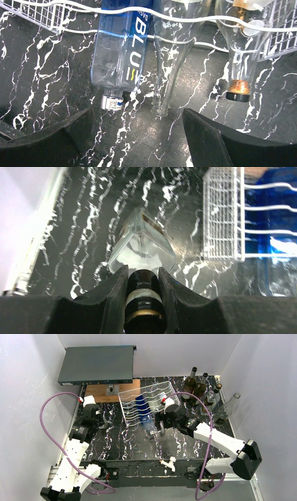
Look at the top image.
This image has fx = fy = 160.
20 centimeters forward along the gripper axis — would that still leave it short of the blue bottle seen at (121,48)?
No
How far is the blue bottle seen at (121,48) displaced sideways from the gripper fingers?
Left: 2.2 centimeters
